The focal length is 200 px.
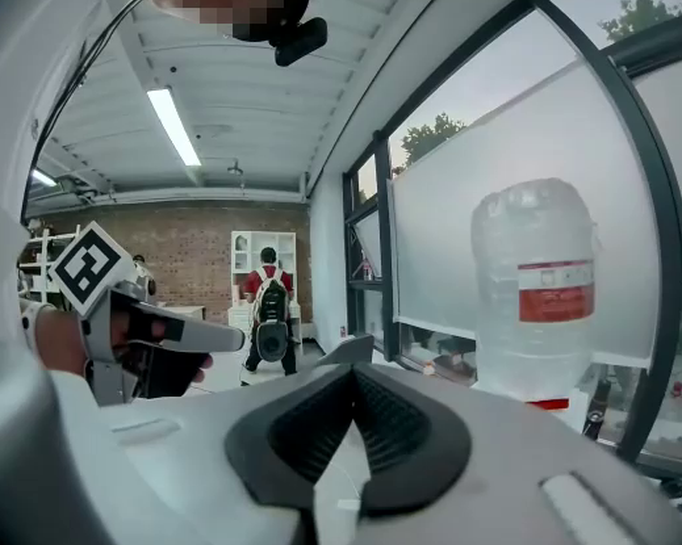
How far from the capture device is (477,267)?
37.4cm

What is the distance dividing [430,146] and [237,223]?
3051 mm

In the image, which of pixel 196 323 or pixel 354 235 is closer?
pixel 196 323

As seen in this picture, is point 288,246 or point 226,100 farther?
point 288,246

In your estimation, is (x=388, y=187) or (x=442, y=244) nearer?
(x=442, y=244)

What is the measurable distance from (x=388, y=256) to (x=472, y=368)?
3.500 feet

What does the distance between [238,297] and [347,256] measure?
5.887 feet

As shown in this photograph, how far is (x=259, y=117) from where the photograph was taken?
5.614 ft

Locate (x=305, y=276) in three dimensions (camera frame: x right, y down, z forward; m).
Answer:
(-0.625, 0.071, 3.467)

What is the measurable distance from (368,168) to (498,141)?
5.338 ft

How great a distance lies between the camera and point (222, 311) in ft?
9.891

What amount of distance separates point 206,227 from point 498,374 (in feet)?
12.342

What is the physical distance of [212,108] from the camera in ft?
4.740

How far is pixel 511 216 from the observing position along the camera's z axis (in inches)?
10.95

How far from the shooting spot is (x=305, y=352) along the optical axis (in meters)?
2.953

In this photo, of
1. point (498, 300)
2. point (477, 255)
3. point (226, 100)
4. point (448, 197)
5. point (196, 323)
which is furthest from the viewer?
point (226, 100)

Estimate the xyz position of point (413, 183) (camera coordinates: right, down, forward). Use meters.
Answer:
(0.555, -0.692, 1.392)

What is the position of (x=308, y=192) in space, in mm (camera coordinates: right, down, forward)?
(-569, -1362, 3217)

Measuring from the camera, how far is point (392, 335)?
1667 mm

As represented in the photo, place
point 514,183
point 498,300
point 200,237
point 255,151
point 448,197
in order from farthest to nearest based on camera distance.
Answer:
1. point 200,237
2. point 255,151
3. point 448,197
4. point 514,183
5. point 498,300

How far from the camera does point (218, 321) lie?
9.806 ft

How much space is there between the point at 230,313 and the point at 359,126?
2.750 meters

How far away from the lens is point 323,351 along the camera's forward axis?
292.1 centimetres
